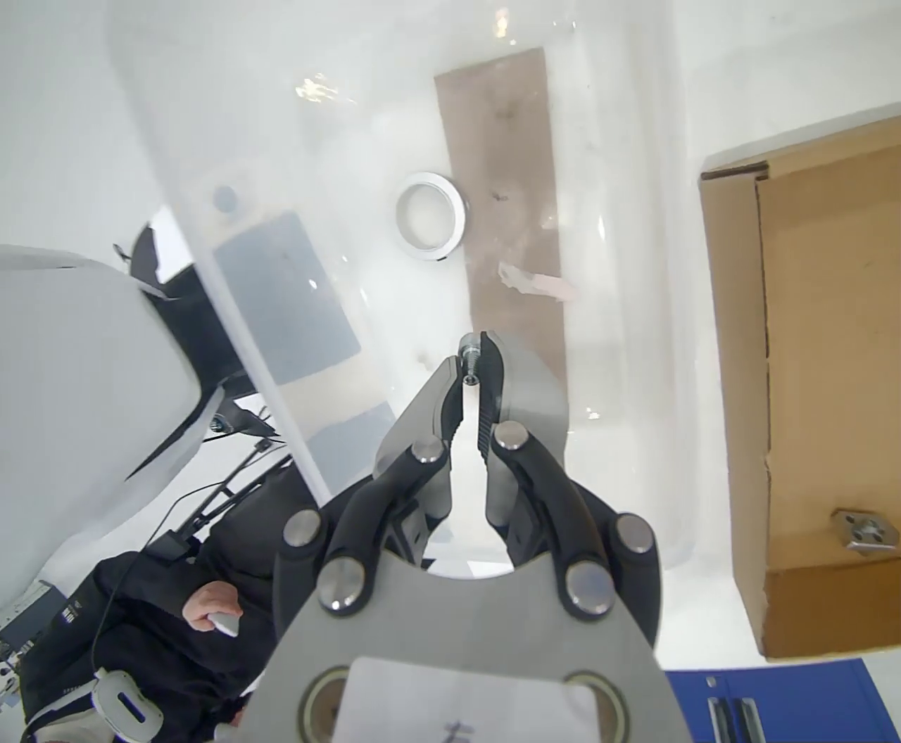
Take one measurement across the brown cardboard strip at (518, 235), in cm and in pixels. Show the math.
Actual size ≈ 5.6 cm
Edge pixels: (464, 241), (558, 232)
Apparent size = √((558 − 464)² + (241 − 232)²) = 94 px
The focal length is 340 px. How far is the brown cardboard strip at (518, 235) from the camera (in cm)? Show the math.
Depth = focal length × actual size ÷ apparent size = 340 × 5.6 ÷ 94 = 20.3 cm
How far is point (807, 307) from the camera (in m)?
0.178
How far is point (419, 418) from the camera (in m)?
0.099
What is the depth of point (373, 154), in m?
0.203
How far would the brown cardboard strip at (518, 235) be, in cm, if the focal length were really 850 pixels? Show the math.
Depth = focal length × actual size ÷ apparent size = 850 × 5.6 ÷ 94 = 50.6 cm
